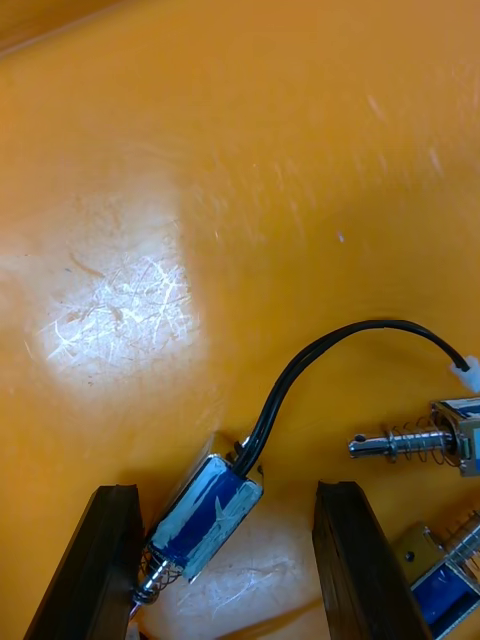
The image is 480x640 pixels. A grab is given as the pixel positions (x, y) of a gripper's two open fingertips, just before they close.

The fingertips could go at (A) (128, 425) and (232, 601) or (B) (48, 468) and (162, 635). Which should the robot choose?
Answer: A

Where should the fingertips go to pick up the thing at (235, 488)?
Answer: [[158, 436], [275, 531]]

